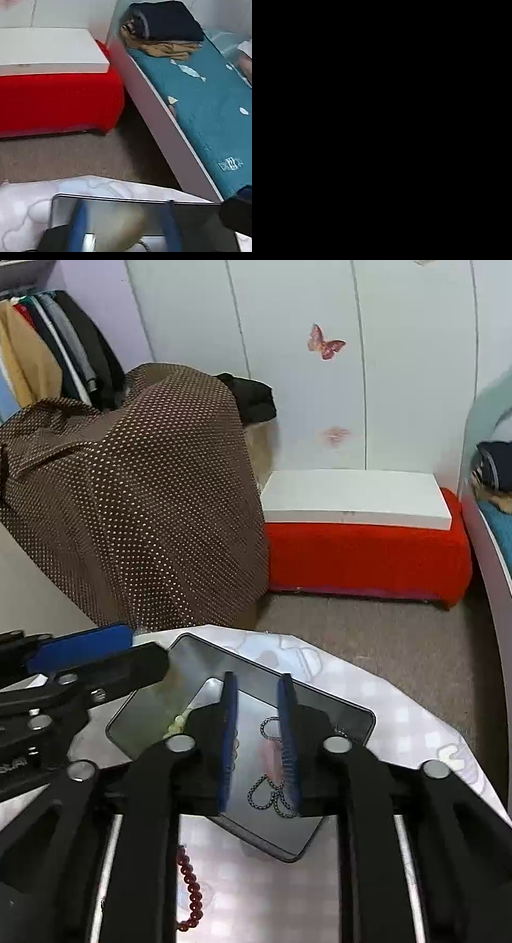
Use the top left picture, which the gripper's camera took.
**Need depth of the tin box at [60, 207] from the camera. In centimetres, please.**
17.7 centimetres

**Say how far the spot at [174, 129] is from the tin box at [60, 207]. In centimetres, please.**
75.1 centimetres

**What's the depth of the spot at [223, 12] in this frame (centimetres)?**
143.5 centimetres

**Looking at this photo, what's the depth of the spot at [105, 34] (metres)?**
1.310 metres

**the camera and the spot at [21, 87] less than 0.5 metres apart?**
no

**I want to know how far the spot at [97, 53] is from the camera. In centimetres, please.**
109.3 centimetres

